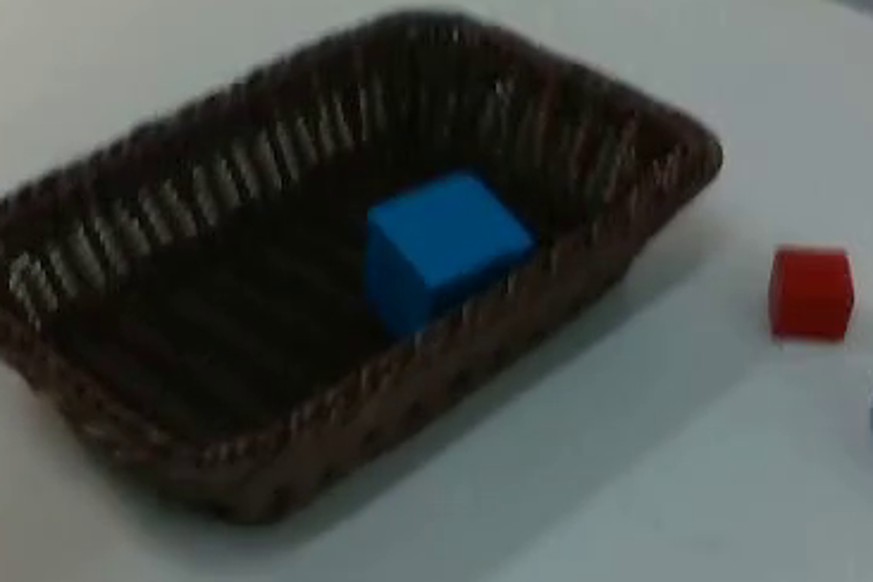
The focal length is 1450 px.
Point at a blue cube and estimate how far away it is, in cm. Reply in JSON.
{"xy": [447, 237], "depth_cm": 56.3}
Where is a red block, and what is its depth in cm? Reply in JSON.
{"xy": [812, 296], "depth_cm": 59.6}
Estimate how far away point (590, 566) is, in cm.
52.5
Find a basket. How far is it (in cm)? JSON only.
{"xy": [170, 285], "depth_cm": 62.9}
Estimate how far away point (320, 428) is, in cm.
48.5
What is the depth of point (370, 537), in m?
0.535
